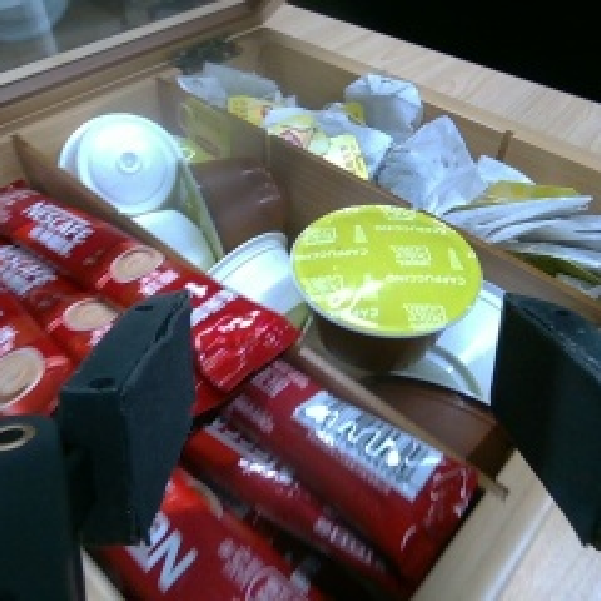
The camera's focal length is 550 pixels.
[INFO] grip width for the yellow-green foil lid @ <389, 271>: 5.1 centimetres.
[INFO] depth of the yellow-green foil lid @ <389, 271>: 14.8 centimetres.
